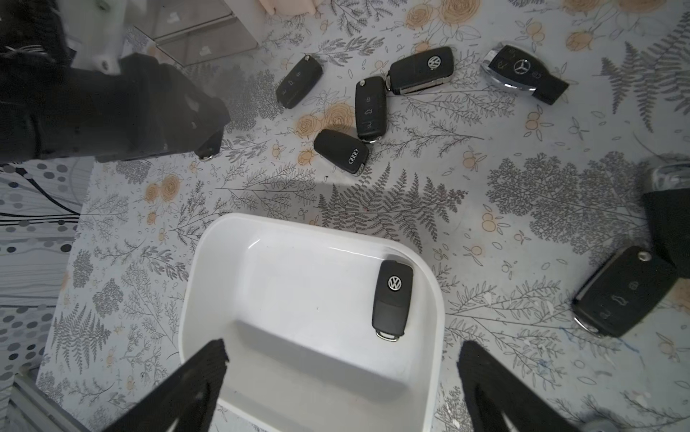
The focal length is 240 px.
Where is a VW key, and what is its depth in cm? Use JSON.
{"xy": [392, 296], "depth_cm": 22.8}
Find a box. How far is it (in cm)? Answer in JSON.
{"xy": [209, 261], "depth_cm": 26.5}
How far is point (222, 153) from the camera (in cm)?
35.0
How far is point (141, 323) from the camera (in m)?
0.361
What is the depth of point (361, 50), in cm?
29.6
